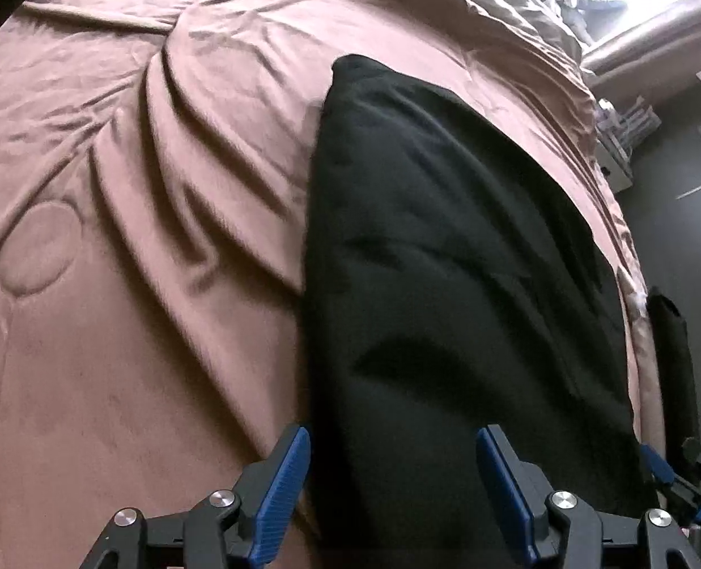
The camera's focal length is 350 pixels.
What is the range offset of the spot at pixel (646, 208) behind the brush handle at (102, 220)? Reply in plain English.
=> I don't see any brush handle in this image.
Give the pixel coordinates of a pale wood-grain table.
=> This image doesn't seem to have a pale wood-grain table in it.
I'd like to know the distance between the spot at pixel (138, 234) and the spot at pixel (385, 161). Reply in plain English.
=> Roughly 13.4 centimetres in a straight line.
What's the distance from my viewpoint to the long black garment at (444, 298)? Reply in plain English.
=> About 15.1 centimetres from the camera.
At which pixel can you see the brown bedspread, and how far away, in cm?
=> (103, 286), 13.1 centimetres
